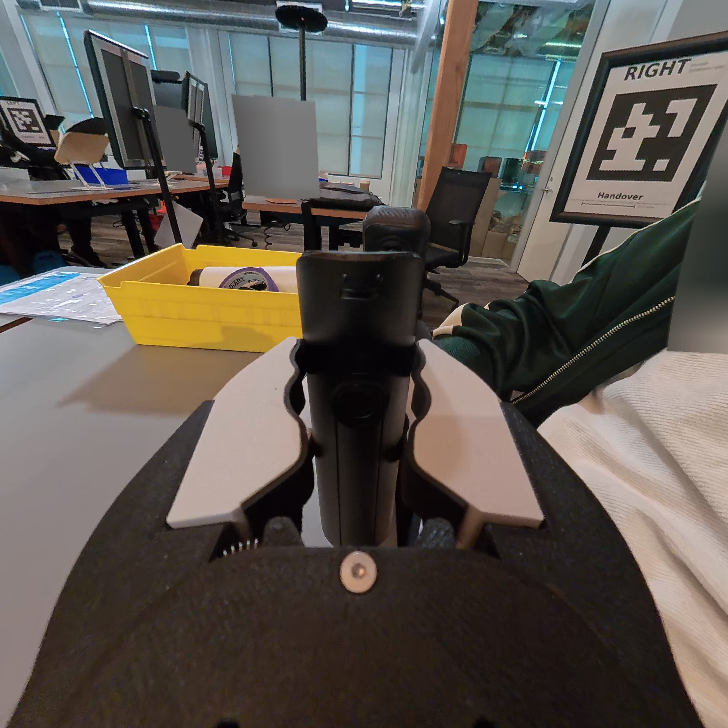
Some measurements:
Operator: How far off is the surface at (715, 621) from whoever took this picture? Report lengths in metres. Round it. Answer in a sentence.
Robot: In camera coordinates, the surface at (715, 621) has a depth of 0.15 metres.
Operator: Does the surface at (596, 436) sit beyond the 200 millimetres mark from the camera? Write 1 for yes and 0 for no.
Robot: 1
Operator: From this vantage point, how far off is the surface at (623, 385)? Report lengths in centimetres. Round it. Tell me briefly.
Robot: The surface at (623, 385) sits 26 centimetres from the camera.
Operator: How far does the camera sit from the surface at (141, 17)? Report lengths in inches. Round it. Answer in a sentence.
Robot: The surface at (141, 17) lies at roughly 183 inches from the camera.
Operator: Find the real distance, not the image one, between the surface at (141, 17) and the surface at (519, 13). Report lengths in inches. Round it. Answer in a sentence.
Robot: The direct distance between the surface at (141, 17) and the surface at (519, 13) works out to 214 inches.
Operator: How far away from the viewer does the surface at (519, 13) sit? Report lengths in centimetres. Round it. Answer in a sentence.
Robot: The distance between the lens and the surface at (519, 13) is 358 centimetres.
